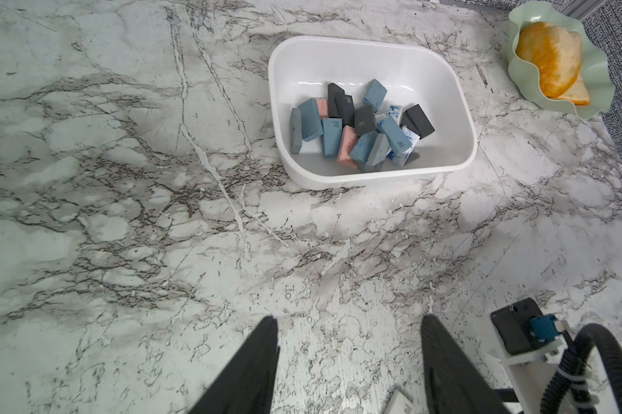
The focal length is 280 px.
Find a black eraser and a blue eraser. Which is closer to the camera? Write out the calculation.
Black eraser: at (414, 113), depth ~ 38.7 cm
Blue eraser: at (310, 113), depth ~ 32.5 cm
Comparison: 32.5 < 38.7
Closer: blue eraser
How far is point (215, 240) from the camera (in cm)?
27.0
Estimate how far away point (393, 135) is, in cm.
32.6
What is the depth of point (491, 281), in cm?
35.2
